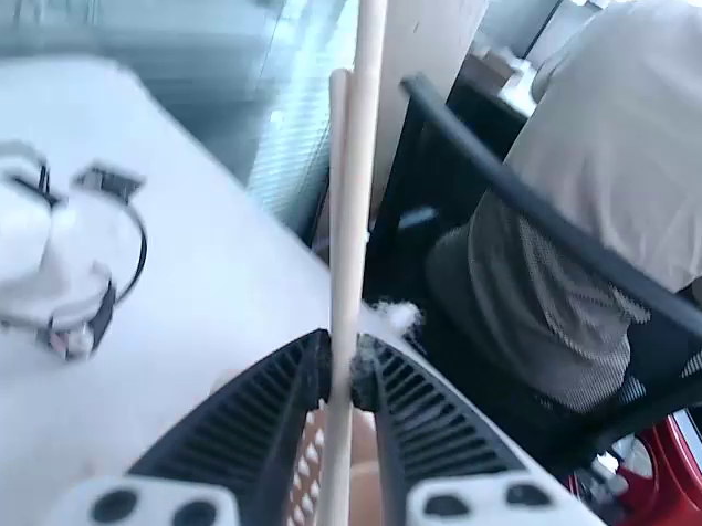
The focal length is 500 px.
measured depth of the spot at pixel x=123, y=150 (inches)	23.0
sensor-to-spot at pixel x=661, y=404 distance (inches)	23.3
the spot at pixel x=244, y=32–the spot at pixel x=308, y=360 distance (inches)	35.5
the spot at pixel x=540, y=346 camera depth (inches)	26.9
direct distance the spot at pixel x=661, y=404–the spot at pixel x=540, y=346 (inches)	6.1
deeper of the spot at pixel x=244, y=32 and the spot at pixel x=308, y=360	spot at pixel x=244, y=32
